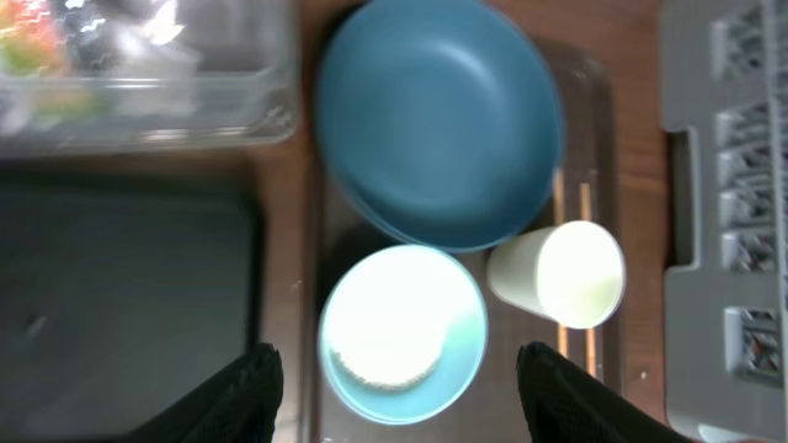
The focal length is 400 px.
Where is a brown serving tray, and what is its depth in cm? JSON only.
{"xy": [483, 419], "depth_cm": 33.9}
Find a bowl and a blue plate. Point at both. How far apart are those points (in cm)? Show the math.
Bowl: at (416, 265), depth ~ 29.5 cm
Blue plate: at (441, 117), depth ~ 34.5 cm
Gap in the image plane ~ 12.4 cm
Depth gap = 34.5 - 29.5 = 5.0 cm
Distance = sqrt(gap in the image plane**2 + depth gap**2) = sqrt(12.4**2 + 5.0**2) = 13.4 cm
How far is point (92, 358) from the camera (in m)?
0.251
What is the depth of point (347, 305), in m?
0.295
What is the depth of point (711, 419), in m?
0.372
